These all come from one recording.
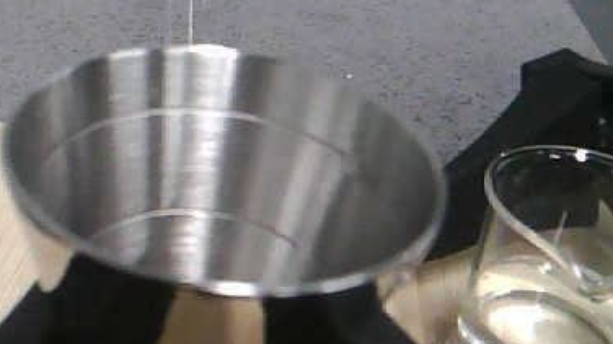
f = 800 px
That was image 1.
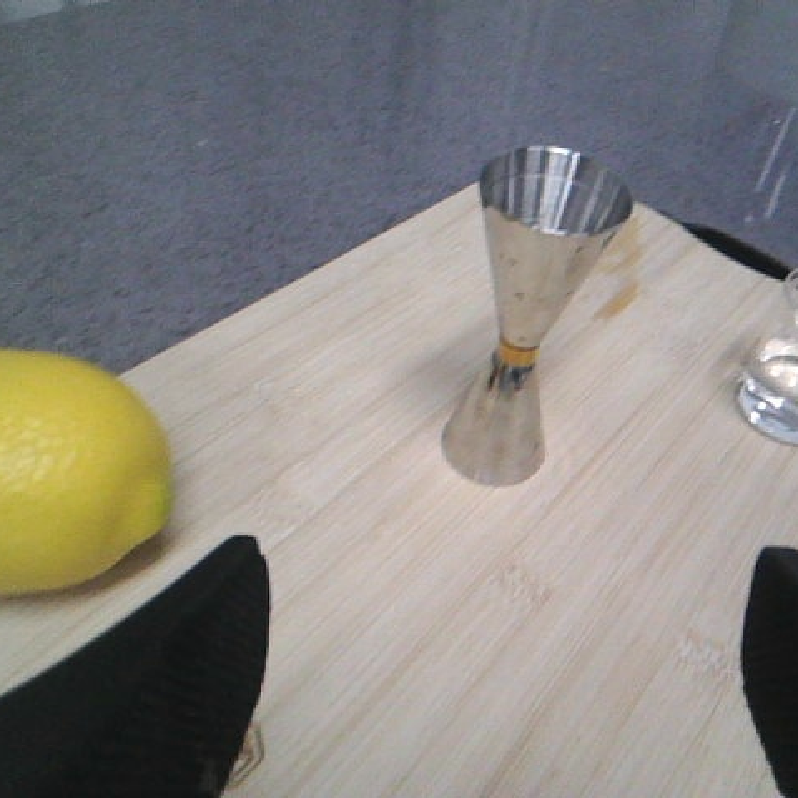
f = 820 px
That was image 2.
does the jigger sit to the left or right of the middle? Right.
